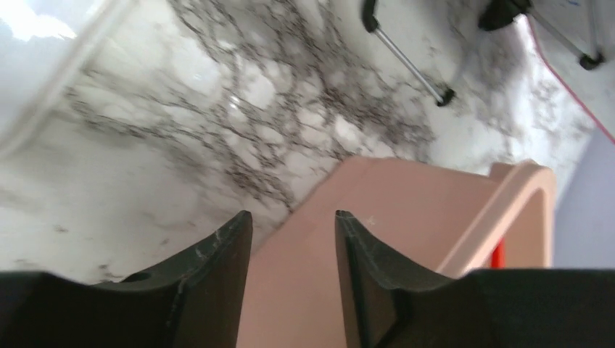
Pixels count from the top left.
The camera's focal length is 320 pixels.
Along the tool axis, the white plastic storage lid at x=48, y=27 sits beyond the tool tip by 0.063 m.
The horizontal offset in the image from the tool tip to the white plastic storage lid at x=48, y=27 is 0.112 m left.
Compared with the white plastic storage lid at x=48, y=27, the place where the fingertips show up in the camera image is lower.
